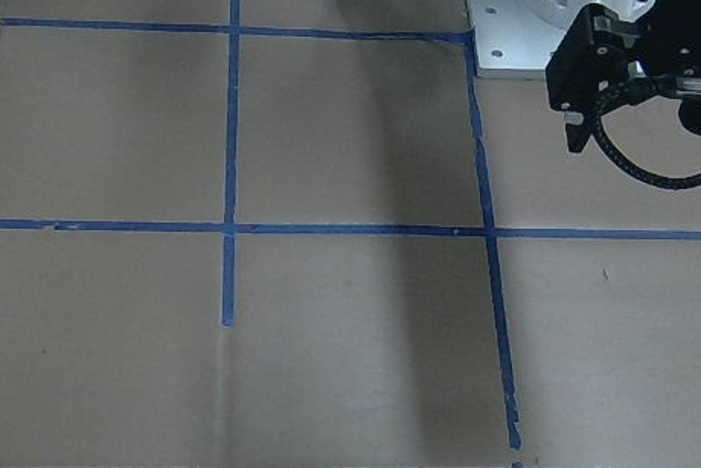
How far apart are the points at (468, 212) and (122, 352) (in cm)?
34.4
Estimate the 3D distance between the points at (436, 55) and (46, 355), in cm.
50.0
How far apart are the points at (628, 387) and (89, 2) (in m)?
0.663
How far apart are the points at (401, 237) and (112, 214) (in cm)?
26.7
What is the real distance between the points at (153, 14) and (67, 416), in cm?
45.8
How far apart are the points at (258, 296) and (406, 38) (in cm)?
34.2
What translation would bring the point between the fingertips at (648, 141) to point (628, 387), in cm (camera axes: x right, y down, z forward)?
6.8, 16.7, 26.5
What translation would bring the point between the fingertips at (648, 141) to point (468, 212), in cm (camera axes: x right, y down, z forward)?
-5.7, 0.9, 34.9
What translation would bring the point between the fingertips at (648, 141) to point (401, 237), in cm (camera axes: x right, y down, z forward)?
-12.0, 3.3, 34.0
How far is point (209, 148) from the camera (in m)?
1.011
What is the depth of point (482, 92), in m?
1.067
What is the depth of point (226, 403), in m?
0.882
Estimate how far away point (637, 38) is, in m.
0.550
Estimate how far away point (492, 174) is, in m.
1.013
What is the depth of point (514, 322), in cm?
93.6
